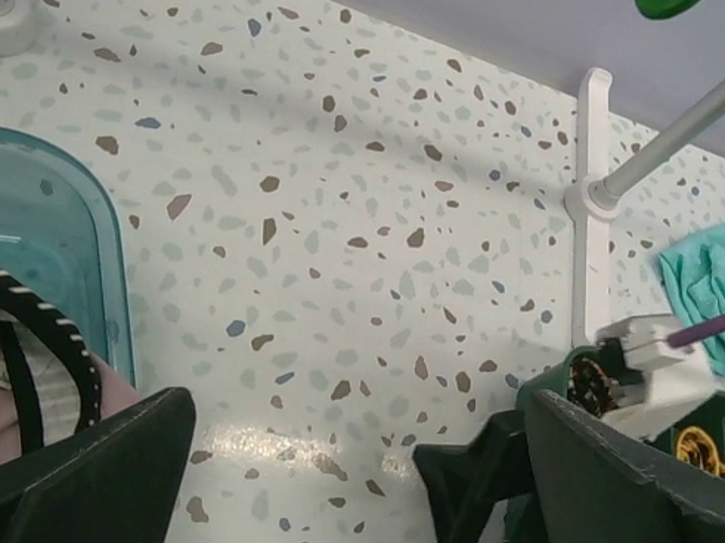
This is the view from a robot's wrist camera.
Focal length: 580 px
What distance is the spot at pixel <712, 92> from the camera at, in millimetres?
Approximately 463 millimetres
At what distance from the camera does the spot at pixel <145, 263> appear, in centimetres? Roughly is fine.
Approximately 45 centimetres
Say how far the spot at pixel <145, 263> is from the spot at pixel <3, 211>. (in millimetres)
Approximately 103 millimetres
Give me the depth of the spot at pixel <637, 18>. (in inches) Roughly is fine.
Approximately 25 inches
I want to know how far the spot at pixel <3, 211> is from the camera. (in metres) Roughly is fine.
Approximately 0.43 metres
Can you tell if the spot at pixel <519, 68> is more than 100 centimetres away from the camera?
Nope
